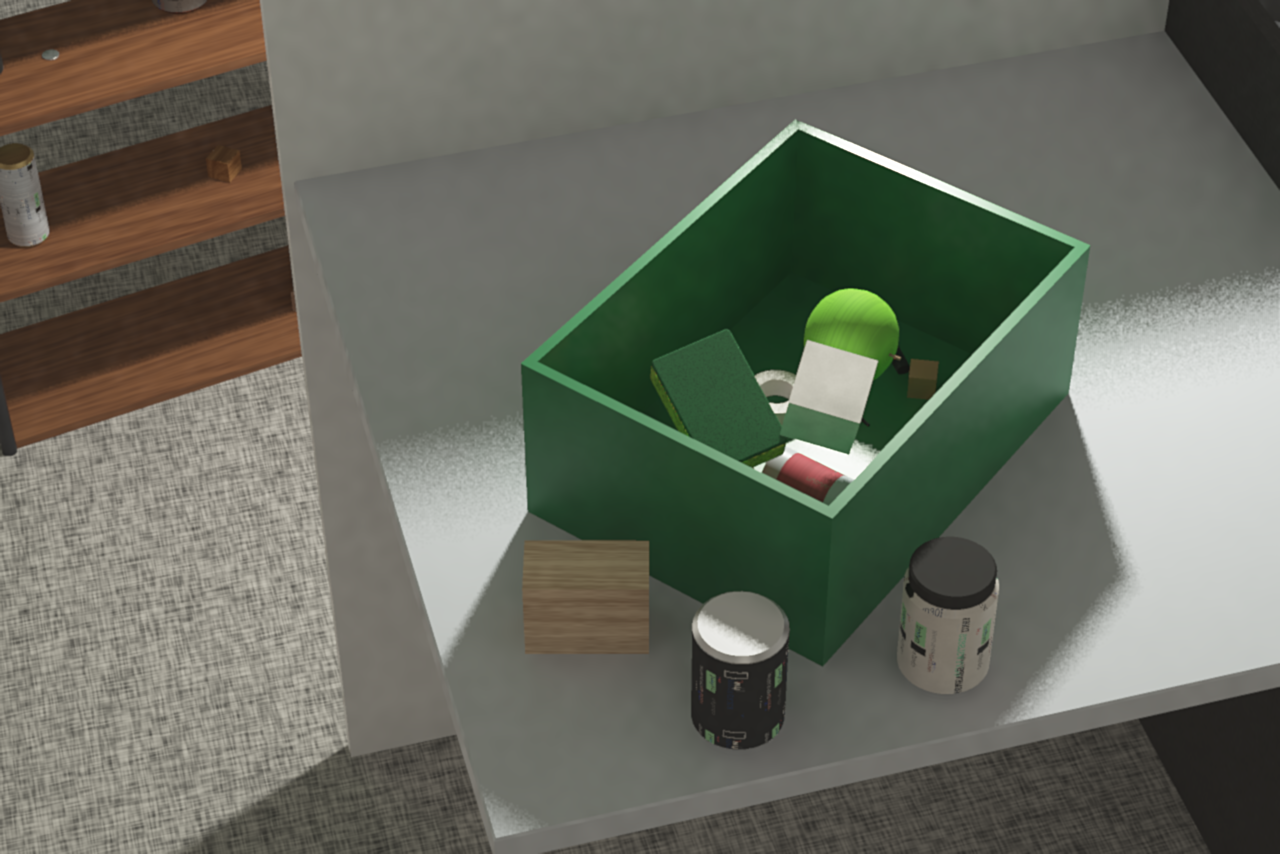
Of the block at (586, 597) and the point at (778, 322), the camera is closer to the block at (586, 597).
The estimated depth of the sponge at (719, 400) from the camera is 7.3 feet.
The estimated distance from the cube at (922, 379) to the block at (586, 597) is 1.4 feet.
